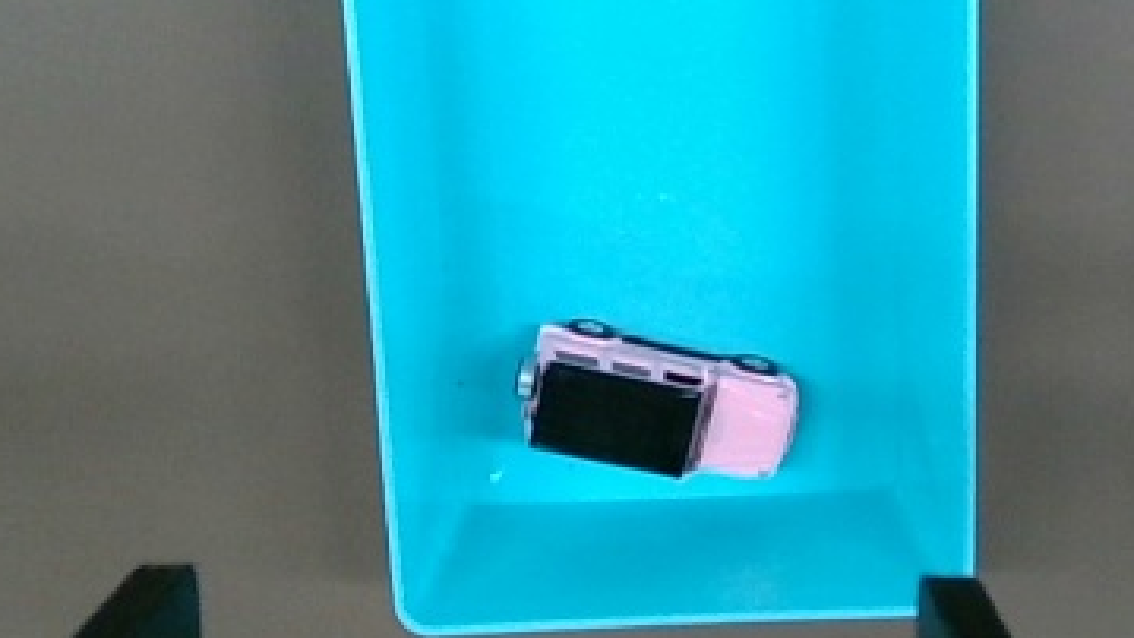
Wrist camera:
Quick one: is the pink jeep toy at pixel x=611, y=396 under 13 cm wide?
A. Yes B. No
A.
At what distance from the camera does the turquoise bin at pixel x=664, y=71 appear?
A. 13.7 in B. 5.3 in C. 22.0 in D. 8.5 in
C.
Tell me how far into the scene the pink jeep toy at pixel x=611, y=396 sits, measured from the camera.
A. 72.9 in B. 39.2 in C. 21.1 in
C.
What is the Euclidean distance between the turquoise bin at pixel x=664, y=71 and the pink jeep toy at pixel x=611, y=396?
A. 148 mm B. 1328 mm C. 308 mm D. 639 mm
A.
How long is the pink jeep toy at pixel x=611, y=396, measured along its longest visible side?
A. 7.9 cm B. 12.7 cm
B.
